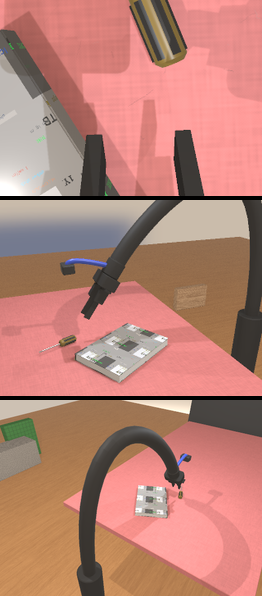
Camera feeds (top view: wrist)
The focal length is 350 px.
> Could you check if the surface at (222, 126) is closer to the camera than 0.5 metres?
yep
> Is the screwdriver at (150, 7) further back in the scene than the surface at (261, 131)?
nope
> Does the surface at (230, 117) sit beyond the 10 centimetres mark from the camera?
yep
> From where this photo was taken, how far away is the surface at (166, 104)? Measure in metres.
Close to 0.223 metres.
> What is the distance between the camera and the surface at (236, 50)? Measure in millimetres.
217 millimetres, roughly.
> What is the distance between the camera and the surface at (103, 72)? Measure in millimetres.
221 millimetres or so.
